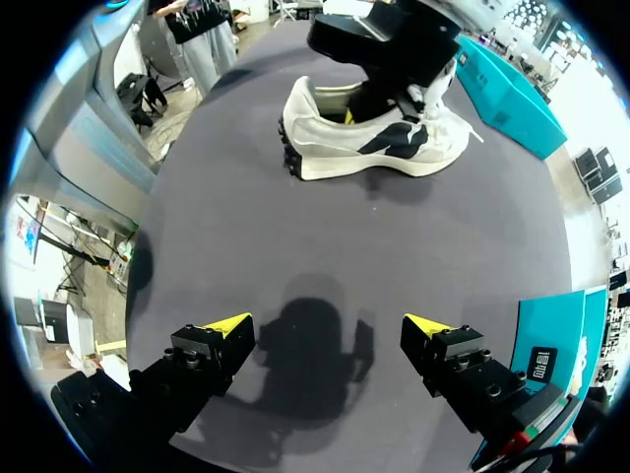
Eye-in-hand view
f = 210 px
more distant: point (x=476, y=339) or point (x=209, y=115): point (x=209, y=115)
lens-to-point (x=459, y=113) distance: 32.9 cm
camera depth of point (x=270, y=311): 21.7 cm
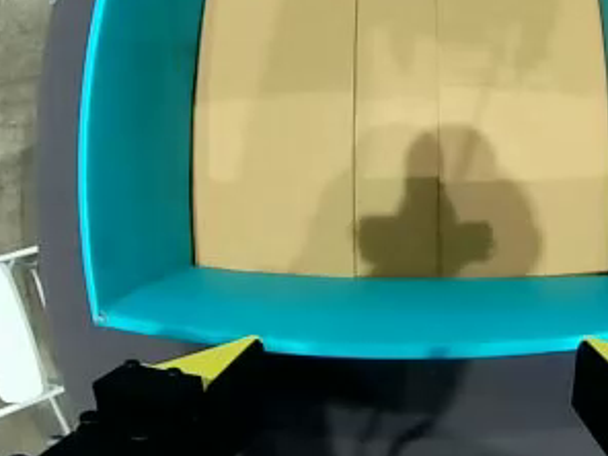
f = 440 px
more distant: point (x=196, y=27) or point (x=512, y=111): point (x=196, y=27)
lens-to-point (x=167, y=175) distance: 34.0 cm
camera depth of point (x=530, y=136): 29.7 cm
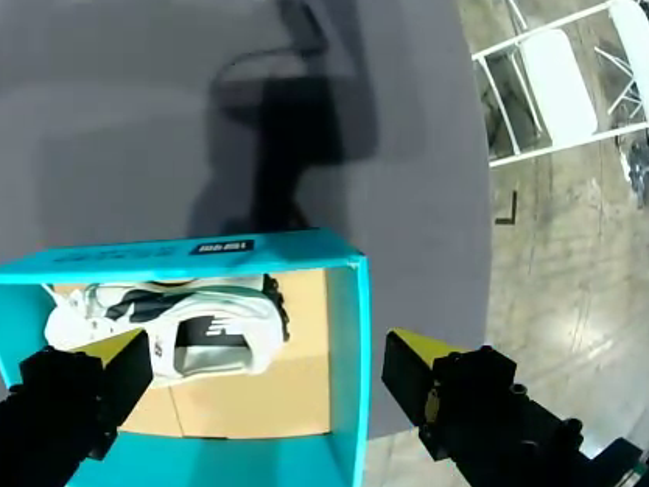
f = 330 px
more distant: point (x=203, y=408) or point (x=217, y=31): point (x=203, y=408)
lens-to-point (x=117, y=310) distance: 28.2 cm
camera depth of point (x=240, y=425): 39.6 cm
